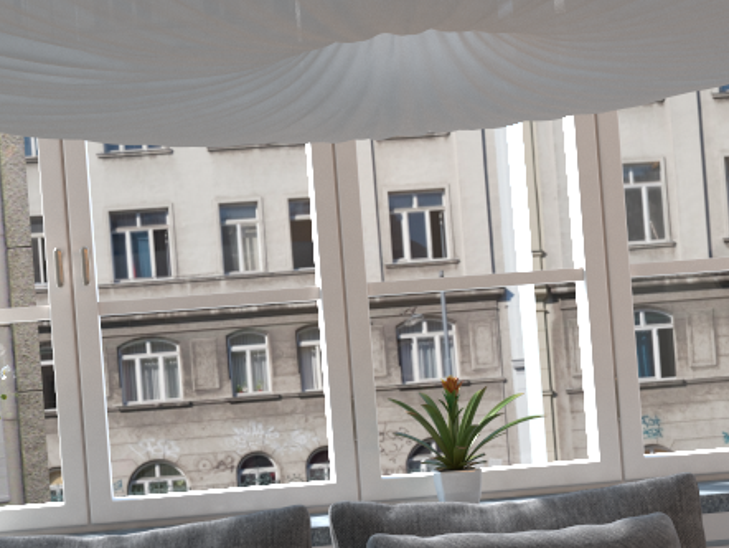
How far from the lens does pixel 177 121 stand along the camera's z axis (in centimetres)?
150

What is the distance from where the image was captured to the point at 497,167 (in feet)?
188

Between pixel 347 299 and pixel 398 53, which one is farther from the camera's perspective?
pixel 347 299

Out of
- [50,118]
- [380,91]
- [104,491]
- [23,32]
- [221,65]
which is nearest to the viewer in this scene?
[23,32]

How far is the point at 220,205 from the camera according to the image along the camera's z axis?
5955cm

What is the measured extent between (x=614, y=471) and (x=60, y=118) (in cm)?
263

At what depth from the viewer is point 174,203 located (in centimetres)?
5980

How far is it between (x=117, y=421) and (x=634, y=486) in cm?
5738

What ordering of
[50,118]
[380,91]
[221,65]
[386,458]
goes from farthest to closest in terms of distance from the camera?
[386,458], [380,91], [50,118], [221,65]

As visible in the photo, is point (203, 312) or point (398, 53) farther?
point (203, 312)

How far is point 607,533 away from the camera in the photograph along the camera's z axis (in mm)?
3046

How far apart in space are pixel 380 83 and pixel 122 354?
59037 mm

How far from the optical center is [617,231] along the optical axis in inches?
151

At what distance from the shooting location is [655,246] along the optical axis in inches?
2100

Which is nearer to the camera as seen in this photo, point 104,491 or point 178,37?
point 178,37

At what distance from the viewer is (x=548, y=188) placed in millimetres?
54624

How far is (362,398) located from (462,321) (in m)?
53.7

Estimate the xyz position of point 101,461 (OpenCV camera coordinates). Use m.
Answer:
(-0.66, 0.47, 3.62)

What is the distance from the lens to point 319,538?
3370 millimetres

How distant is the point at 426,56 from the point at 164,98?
0.94 ft

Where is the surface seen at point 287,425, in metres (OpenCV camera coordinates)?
(-3.09, 6.08, 58.35)

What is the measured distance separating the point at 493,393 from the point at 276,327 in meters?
9.17

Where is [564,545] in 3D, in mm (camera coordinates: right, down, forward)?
(412, 560, 3011)
